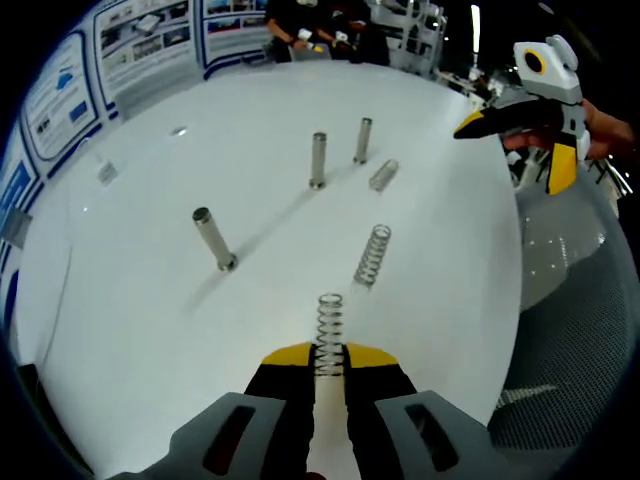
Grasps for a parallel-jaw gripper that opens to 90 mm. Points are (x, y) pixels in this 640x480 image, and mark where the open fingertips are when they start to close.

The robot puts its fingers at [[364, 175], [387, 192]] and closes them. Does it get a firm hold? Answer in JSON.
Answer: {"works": true}

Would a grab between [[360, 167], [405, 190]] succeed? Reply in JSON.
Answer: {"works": false, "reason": "blocked"}

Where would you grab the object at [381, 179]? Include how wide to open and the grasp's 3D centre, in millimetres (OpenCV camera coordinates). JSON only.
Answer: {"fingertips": [[368, 189], [402, 168]], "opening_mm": 71, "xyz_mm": [72, -75, 223]}

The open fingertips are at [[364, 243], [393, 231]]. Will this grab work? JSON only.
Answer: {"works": false, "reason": "slips"}

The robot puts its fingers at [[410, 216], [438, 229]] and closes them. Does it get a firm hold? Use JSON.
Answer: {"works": false, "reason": "misses"}

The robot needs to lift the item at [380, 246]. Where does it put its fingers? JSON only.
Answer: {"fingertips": [[354, 239], [398, 253]]}

